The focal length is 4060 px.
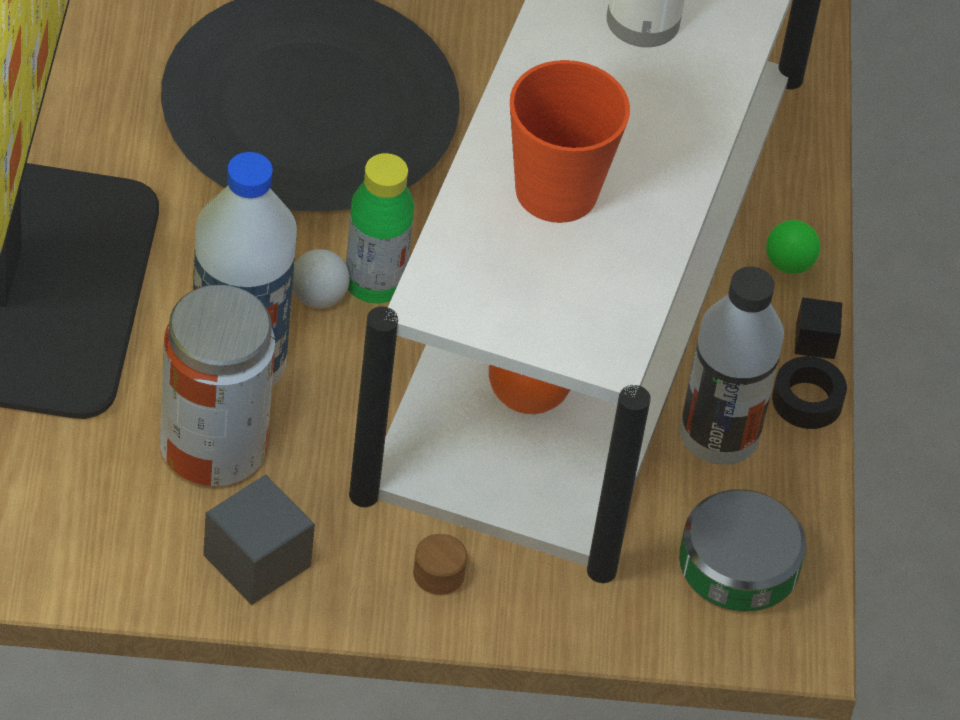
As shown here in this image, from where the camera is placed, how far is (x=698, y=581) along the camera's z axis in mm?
2792

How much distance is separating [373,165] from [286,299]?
0.12 m

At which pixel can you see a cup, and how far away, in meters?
(565, 137), 2.758 meters

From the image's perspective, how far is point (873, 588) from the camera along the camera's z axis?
369.0 cm

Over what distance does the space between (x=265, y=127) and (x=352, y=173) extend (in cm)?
7.9

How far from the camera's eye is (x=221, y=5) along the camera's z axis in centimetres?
310.8

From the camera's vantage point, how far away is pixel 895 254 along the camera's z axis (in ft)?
12.91

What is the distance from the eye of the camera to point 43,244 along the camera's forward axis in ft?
9.63

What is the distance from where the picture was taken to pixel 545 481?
2.84 m

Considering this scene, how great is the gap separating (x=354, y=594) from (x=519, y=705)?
81.8 centimetres

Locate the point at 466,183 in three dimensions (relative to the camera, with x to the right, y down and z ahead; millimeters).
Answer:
(-9, -120, 2757)

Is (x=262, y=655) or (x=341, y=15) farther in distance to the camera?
(x=341, y=15)

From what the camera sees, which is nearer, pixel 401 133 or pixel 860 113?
pixel 401 133

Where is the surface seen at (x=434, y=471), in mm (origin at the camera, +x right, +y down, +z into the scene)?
(-32, 78, 2837)

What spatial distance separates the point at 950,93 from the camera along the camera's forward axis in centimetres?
407.3

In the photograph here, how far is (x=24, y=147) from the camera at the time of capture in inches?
109.70

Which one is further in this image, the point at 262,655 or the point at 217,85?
the point at 217,85

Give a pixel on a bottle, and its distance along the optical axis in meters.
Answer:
(380,230), 2.876 meters

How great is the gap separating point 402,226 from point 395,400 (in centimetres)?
12.4
